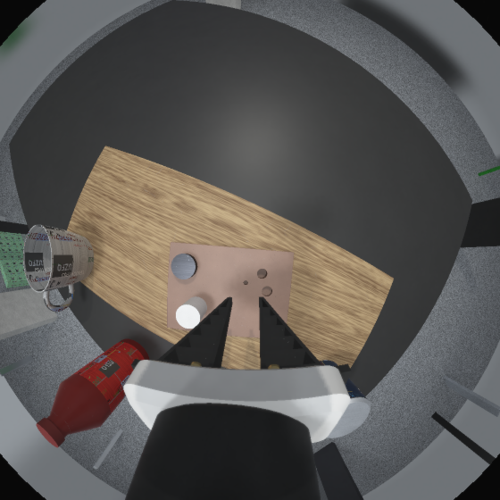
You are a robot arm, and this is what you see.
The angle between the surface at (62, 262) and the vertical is 2 deg.
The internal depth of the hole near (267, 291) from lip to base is 7 mm.
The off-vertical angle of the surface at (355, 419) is 90 deg.
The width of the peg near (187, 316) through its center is 28 mm.
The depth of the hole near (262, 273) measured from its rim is 13 mm.
